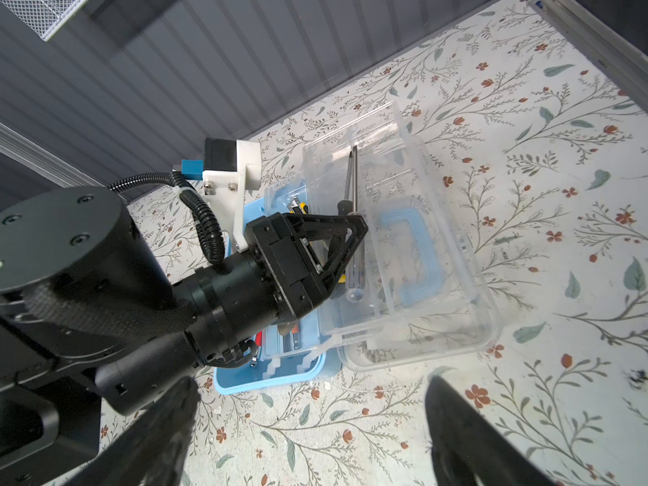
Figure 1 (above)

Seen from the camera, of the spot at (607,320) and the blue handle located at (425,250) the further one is the blue handle located at (425,250).
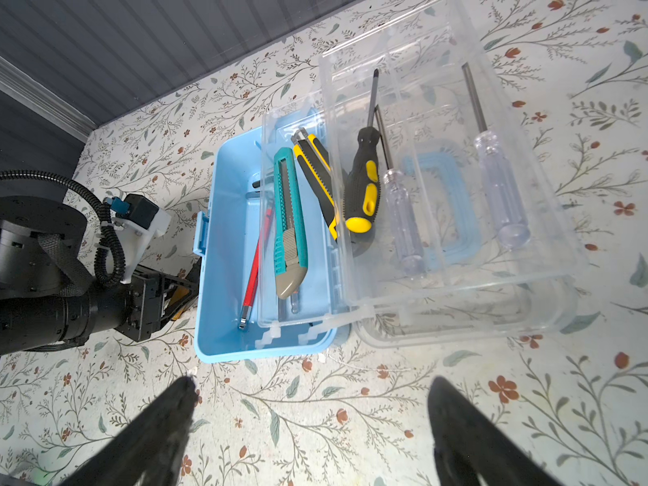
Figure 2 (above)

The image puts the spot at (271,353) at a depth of 241 millimetres.
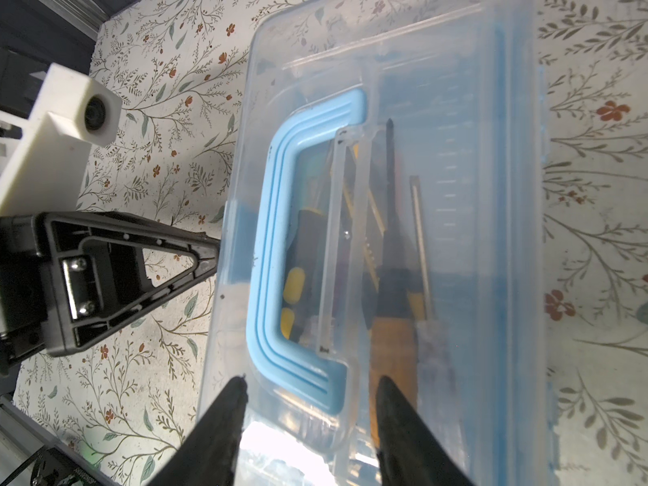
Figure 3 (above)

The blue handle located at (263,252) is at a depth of 140 millimetres.
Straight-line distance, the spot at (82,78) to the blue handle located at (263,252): 128 millimetres.
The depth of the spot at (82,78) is 135 millimetres.
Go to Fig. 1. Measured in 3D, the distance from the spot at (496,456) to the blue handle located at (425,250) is 314 millimetres.
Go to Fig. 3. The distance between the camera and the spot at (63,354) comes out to 130 millimetres.
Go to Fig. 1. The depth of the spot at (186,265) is 575 millimetres.
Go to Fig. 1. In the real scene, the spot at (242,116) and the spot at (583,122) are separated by 649 millimetres, point to point.
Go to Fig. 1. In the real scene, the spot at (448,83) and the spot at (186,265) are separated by 599 millimetres, point to point.
